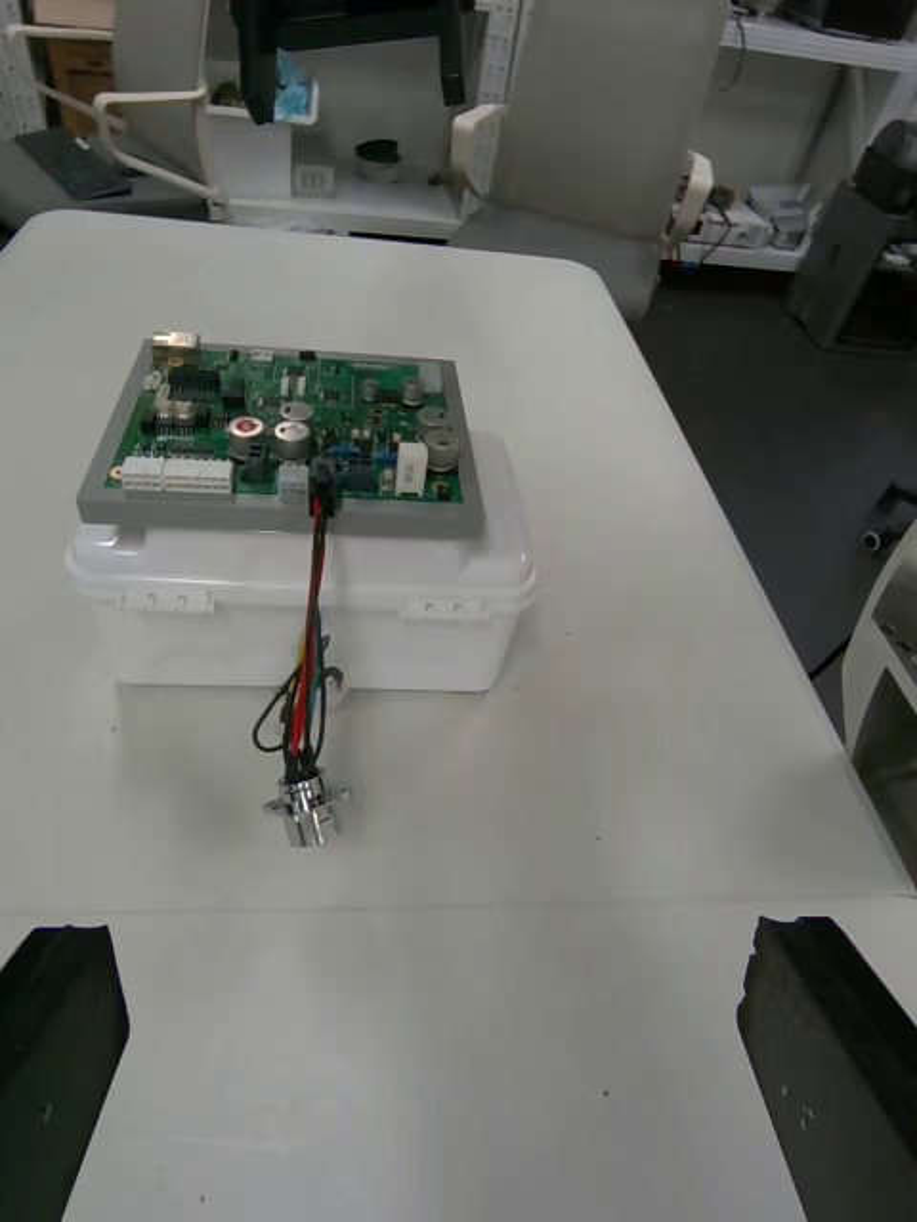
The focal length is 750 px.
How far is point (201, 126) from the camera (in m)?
1.598
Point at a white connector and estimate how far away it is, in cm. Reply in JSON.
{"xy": [176, 472], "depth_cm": 36.0}
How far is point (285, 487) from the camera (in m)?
0.366
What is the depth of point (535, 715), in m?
0.486
